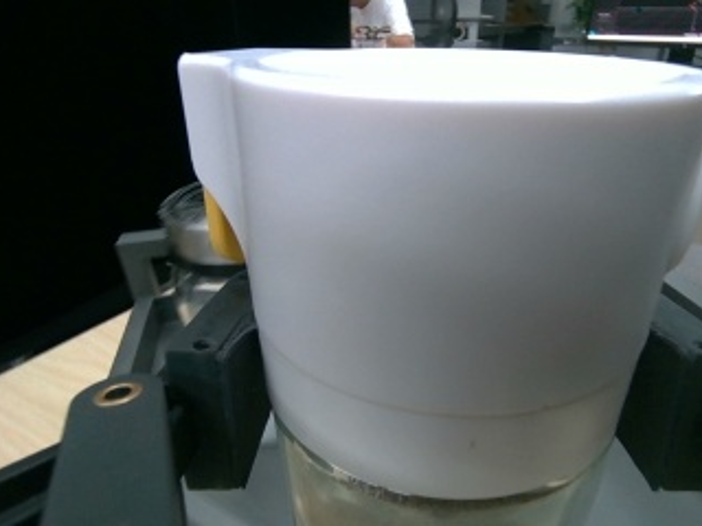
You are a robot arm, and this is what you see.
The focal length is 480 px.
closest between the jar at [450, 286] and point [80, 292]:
jar at [450, 286]
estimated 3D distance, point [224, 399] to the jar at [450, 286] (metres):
0.042
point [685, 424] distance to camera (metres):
0.064
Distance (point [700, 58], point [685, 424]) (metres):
1.944
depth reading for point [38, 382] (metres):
0.434
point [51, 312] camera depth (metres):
0.585
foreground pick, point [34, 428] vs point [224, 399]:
point [224, 399]
